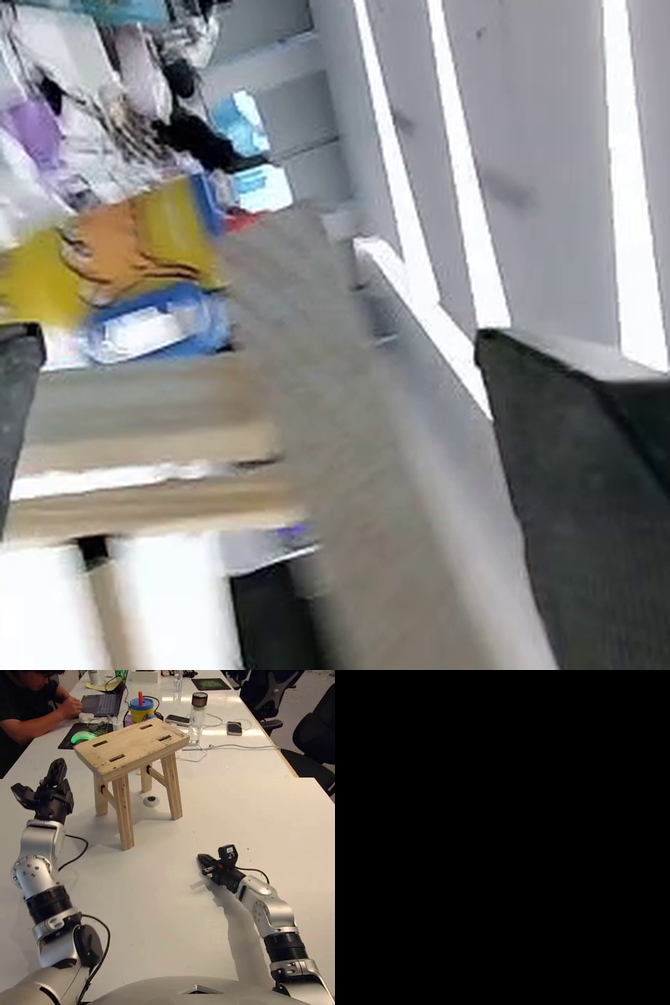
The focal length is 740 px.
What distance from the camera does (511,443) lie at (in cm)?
9.6

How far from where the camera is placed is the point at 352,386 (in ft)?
0.391

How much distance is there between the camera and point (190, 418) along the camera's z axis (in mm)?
137

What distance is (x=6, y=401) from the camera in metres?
0.088

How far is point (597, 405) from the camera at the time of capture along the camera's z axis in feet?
0.240

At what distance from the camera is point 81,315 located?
0.494m

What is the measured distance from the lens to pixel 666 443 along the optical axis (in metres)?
0.067
